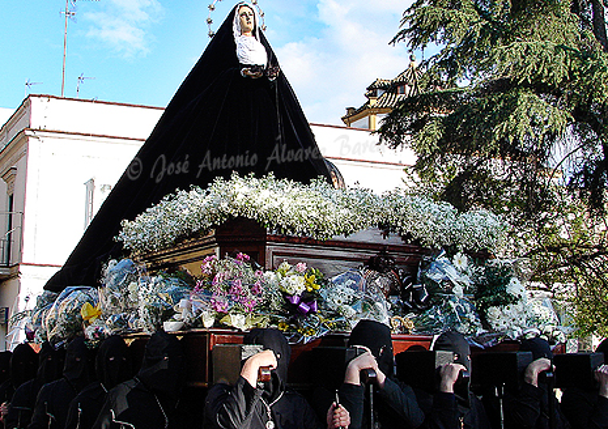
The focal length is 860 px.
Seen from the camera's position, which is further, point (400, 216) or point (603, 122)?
point (603, 122)

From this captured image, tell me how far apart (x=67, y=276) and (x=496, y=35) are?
6611mm

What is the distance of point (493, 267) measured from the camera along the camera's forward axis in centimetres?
608

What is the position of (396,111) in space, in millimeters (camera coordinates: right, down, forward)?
(1359, -1505, 12674)

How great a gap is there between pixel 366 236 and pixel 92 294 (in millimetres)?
2281

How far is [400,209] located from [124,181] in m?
2.57

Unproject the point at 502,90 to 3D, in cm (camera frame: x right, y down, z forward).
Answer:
(259, -161, 1134)

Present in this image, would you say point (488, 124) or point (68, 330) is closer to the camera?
point (68, 330)

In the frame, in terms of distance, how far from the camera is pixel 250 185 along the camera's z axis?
18.3ft

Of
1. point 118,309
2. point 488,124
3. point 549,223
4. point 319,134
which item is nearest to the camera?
point 118,309

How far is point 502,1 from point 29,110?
539 inches

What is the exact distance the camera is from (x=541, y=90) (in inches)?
447

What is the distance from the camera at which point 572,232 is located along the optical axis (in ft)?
47.6

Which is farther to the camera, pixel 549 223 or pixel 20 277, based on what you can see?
pixel 20 277

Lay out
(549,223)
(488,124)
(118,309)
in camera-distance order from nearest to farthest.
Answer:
(118,309), (488,124), (549,223)

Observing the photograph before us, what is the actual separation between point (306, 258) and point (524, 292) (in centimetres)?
157

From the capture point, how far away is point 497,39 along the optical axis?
444 inches

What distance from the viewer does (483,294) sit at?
229 inches

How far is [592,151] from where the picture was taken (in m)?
11.7

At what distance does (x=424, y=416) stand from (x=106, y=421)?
169 cm

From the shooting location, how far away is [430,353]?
456 centimetres

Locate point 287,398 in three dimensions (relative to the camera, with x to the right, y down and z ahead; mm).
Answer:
(-82, 887, 4113)

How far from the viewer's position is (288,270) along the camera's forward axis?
516 cm
